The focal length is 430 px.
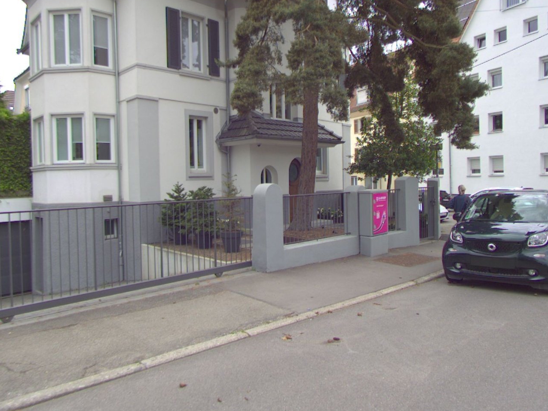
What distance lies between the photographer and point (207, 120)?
14077mm

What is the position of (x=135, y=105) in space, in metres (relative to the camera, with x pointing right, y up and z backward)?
(-4.08, 2.83, -12.16)

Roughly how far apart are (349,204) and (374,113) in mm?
8414

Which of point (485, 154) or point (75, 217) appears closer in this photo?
point (75, 217)

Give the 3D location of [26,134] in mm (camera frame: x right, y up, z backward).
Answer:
(-8587, 2373, -14095)

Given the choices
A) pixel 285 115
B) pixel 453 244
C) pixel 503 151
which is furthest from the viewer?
pixel 503 151

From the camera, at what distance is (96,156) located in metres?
12.6

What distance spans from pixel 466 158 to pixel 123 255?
2654 centimetres

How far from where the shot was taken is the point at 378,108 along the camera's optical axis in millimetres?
13888

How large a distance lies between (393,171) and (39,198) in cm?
1259

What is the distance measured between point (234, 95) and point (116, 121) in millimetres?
5722

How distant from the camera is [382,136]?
16.6 metres

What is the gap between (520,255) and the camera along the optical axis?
265 inches

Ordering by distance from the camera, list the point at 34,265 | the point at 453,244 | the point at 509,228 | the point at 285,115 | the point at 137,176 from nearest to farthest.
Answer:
the point at 509,228 < the point at 453,244 < the point at 137,176 < the point at 34,265 < the point at 285,115

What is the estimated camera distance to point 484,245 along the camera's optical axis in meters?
7.09

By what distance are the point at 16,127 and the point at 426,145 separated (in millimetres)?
14288

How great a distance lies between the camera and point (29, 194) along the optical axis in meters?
14.0

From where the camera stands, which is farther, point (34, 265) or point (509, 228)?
point (34, 265)

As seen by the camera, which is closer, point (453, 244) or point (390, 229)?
point (453, 244)

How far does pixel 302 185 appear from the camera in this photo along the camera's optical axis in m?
12.2

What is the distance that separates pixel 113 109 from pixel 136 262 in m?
4.60

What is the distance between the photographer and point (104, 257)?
1272cm

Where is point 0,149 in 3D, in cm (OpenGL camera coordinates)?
(-913, 179, -1352)
